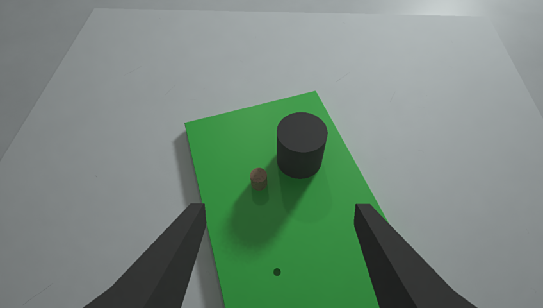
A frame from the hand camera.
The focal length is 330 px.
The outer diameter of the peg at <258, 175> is 0.5 inches.
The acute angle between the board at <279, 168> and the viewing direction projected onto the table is 17 deg.
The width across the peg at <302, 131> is 1.4 inches.
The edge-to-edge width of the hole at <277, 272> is 0.2 inches.
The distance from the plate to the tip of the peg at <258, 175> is 0.5 inches.
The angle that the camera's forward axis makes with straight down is 34 deg.
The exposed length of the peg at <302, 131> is 1.4 inches.
